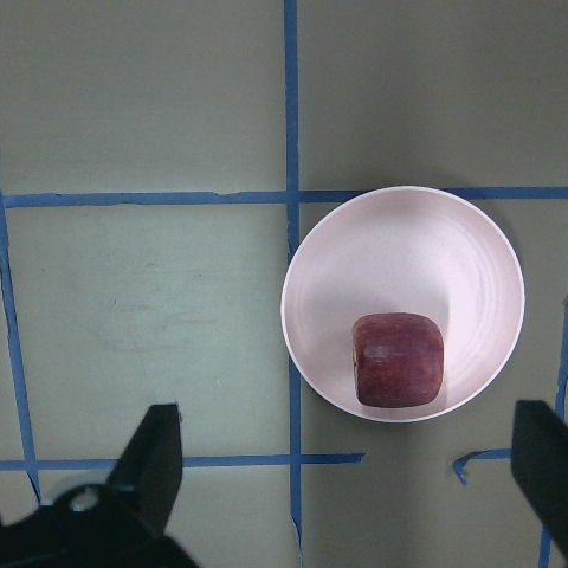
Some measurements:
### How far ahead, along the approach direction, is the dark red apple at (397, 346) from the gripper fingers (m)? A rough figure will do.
0.24 m

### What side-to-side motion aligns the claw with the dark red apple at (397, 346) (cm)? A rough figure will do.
right 5 cm

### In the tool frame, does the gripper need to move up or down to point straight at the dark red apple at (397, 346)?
down

